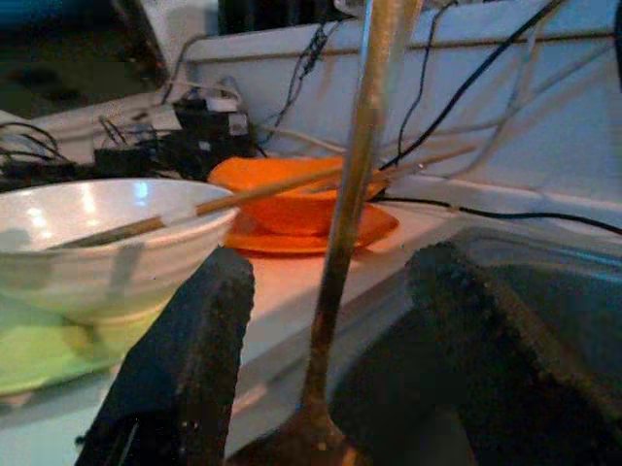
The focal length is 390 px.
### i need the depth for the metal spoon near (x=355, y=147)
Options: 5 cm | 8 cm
8 cm

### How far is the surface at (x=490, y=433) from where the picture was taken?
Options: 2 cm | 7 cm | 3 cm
7 cm

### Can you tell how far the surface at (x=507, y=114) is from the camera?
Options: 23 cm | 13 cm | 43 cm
43 cm

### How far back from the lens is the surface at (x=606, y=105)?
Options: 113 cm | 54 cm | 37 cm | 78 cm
37 cm

